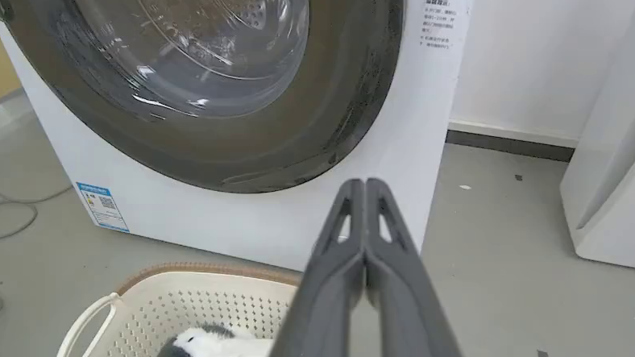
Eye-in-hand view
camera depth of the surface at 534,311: 63.8 centimetres
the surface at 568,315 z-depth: 62.5 centimetres
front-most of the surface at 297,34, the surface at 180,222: the surface at 297,34
